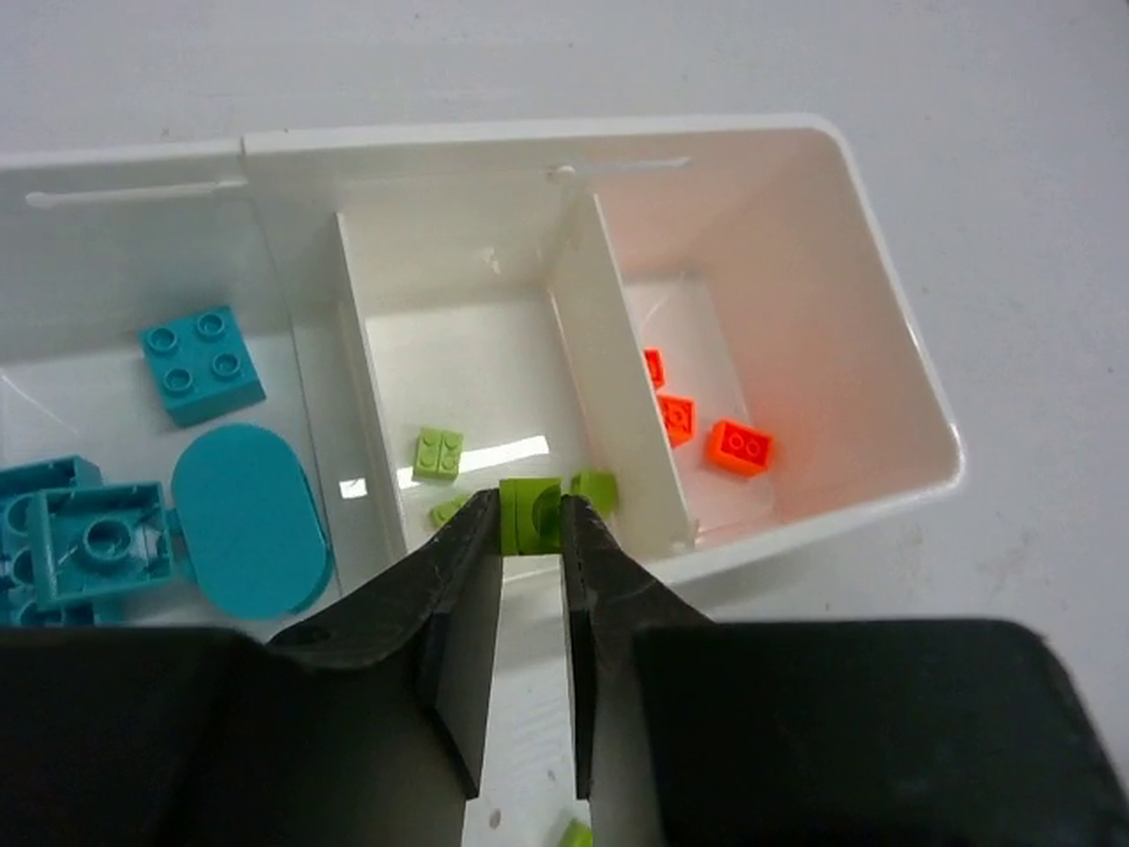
1. Does the orange lego at (738, 449) measure wider than 0.009 m across?
yep
2. What distance is the green lego at (602, 489) from the camera at? Tell me briefly.
It's 0.26 m away.
3. what depth is the orange lego at (738, 449) at
Tell me briefly.
Roughly 0.29 m from the viewpoint.
4. How far away from the viewer does the small teal brick at (198, 357) sit? Tell me briefly.
Estimated at 0.24 m.
